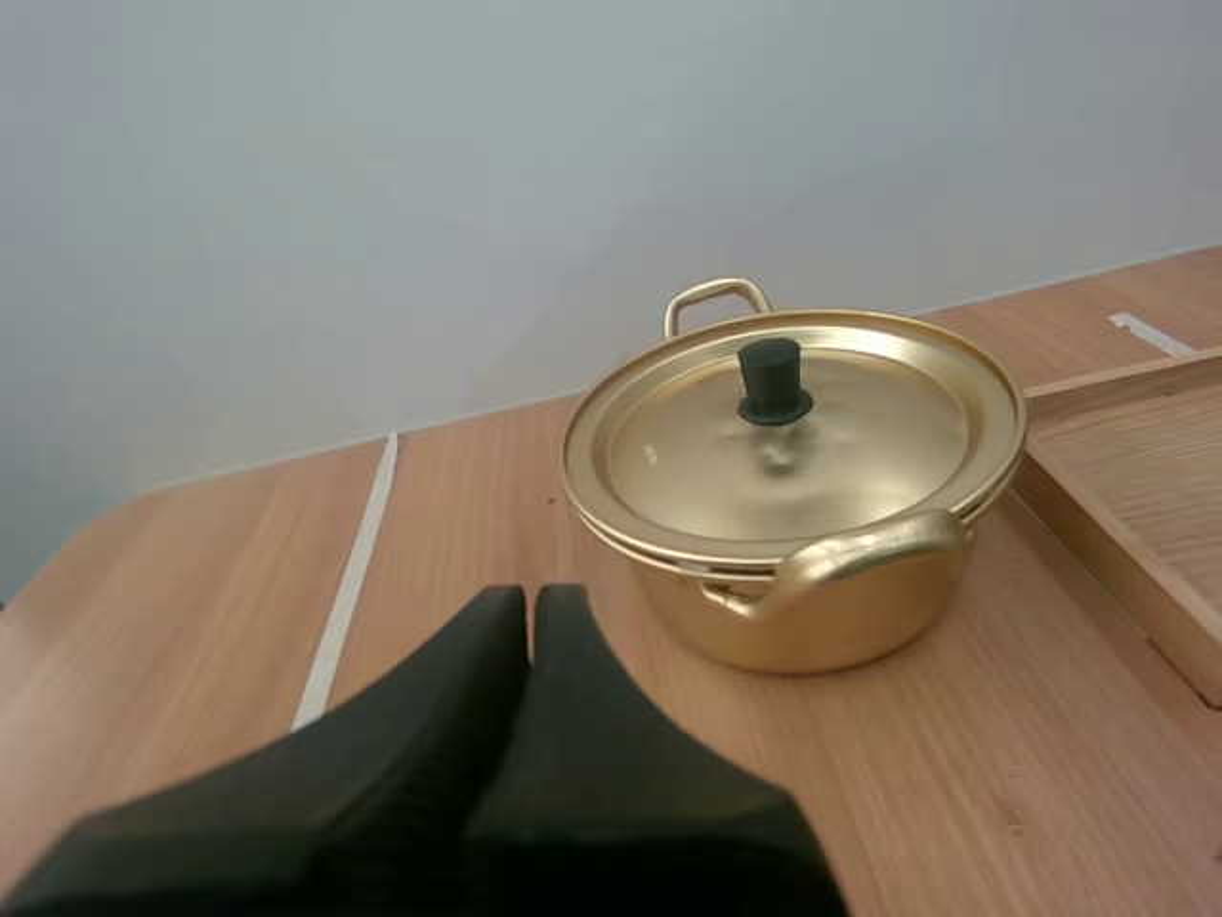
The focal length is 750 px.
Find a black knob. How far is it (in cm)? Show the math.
Pixel: (770, 362)
Edge pixels: (776, 339), (776, 425)
Size in the image = 425 − 339 = 86 px
True size ≈ 3.1 cm
Distance = focal length × true size ÷ size in the image = 750 × 3.1 ÷ 86 = 27.0 cm
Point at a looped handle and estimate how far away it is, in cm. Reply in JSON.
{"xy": [732, 285], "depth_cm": 36.1}
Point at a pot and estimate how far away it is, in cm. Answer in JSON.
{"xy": [791, 472], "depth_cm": 25.1}
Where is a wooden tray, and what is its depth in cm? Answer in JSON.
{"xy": [1121, 467], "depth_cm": 31.5}
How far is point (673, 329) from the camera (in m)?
0.361
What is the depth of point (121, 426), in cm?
48.3
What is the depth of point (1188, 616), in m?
0.230
